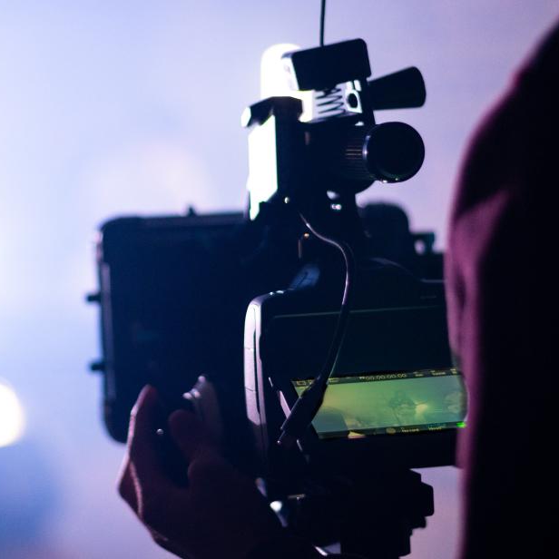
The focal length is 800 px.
### Depth to the camera body, please. Report lengths in m. No need to be exact.
Around 0.45 m.

